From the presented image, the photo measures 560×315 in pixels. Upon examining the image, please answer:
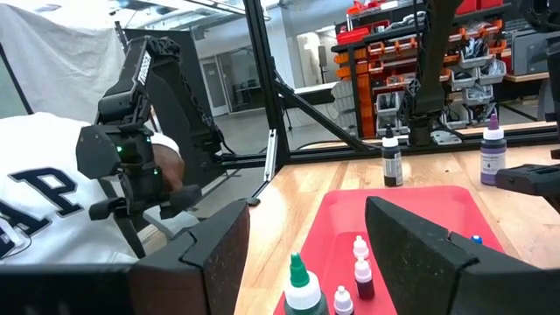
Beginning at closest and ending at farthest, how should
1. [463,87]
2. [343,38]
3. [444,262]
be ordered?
[444,262] → [463,87] → [343,38]

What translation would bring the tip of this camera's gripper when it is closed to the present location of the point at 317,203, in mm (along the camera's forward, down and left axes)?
(433, 67, -58)

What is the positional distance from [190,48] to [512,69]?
1.95 m

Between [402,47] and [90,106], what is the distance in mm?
1873

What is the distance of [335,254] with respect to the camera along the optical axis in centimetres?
39.5

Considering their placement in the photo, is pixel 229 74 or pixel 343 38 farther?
pixel 229 74

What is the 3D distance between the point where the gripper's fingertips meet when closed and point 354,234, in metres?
0.35

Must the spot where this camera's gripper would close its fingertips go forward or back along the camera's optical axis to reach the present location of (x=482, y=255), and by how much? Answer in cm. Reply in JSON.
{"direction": "back", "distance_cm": 4.7}

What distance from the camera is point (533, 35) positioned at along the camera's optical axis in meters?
1.34

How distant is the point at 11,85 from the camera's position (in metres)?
1.18

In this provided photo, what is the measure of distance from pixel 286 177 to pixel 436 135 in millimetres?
372

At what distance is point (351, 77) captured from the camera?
202.9 cm

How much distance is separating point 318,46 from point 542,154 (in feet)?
10.81

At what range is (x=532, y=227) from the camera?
1.215 feet

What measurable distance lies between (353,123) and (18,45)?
1.95 m

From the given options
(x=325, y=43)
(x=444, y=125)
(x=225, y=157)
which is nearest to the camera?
(x=444, y=125)

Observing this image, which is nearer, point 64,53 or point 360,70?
point 64,53

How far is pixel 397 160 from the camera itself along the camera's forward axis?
1.657 ft

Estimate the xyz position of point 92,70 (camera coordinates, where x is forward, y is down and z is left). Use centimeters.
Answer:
(148.3, -46.7, 100.1)

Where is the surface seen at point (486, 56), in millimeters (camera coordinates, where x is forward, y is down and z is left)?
(1422, -519, -1038)

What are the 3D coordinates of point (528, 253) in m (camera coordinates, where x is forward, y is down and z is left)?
(0.330, 0.112, -0.291)

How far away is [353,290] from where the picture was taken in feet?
1.08

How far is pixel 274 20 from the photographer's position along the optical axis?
357.2 cm

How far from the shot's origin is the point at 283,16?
3.53 metres

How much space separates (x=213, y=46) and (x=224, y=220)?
160.46 inches

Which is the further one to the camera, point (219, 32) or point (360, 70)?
point (219, 32)

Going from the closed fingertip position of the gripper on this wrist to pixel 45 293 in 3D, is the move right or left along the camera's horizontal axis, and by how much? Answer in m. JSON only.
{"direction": "left", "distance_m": 0.040}
